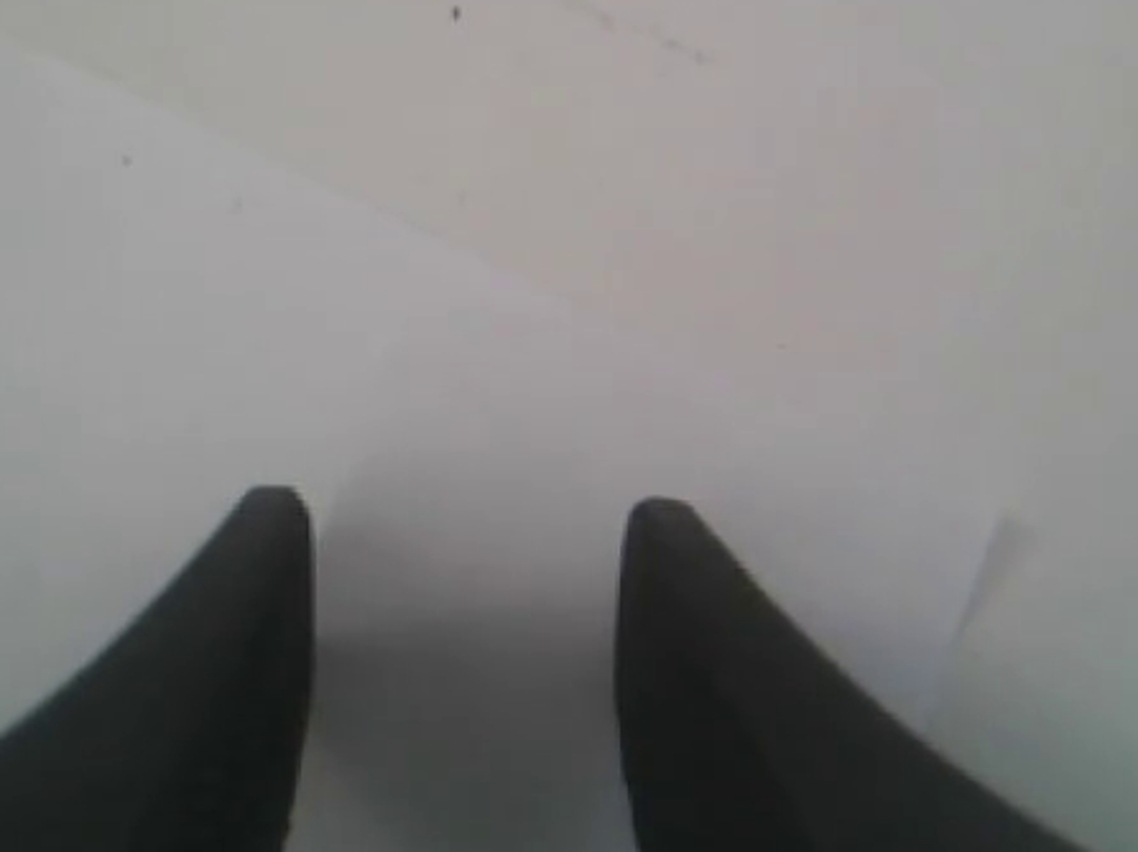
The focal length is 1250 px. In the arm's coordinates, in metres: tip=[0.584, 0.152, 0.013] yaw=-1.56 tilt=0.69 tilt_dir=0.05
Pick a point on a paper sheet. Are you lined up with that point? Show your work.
Paper sheet: at (6, 322)
Spot straight below the gripper: (482, 663)
Gap right in the picture ≈ -0.056 m
Gap up in the picture ≈ 0.038 m
Picture right, in the arm's axes = (cos(yaw), sin(yaw)) = (cos(-1.56), sin(-1.56)) = (0.011, -1.000)
Picture up, in the arm's axes = (-sin(yaw), cos(yaw)) = (1.000, 0.011)
Move = gap right × picture right + gap up × picture up = -0.056 × (0.011, -1.000) + 0.038 × (1.000, 0.011) = (0.037, 0.056) m
Goal = tip + move = (0.584, 0.152) + (0.037, 0.056) = (0.621, 0.208) m
Distance to move = √(0.037² + 0.056²) = 0.067 m
Lined up (within 0.02 m)? 0.067 ≥ 0.02, so no
